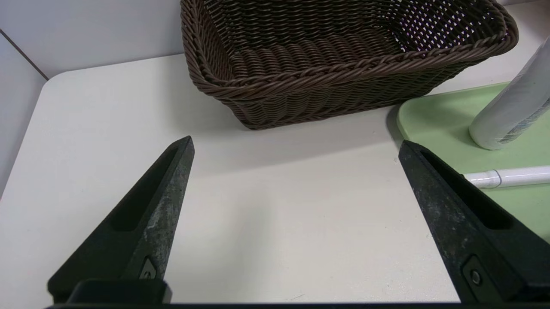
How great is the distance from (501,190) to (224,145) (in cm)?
28.3

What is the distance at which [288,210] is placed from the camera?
0.265 meters

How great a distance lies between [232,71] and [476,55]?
0.838 ft

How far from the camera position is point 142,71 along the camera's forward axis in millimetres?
383

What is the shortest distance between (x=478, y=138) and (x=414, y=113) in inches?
2.62

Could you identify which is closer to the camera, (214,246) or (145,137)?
(214,246)

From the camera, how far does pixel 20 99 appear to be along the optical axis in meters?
0.340

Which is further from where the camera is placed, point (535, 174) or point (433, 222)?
point (535, 174)

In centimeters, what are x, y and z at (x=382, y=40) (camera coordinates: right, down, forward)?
(14.7, -15.9, 37.5)

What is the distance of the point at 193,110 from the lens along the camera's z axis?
0.339 meters

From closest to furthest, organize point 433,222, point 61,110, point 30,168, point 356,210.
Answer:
point 433,222 → point 356,210 → point 30,168 → point 61,110

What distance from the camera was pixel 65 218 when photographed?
270 mm

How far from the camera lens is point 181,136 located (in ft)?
1.046

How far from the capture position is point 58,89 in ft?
1.214

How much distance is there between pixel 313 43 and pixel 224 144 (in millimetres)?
192

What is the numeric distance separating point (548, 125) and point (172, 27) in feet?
1.516

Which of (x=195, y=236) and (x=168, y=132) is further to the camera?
(x=168, y=132)

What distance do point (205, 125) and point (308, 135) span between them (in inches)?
4.77

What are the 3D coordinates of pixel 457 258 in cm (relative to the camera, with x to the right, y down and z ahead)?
(5.6, 3.1, 8.4)

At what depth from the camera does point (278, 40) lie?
1.234 feet

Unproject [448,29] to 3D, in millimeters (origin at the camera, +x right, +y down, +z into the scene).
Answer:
(191, -140, 301)

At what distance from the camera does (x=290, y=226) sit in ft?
0.842

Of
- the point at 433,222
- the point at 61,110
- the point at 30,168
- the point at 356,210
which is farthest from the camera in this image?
the point at 61,110
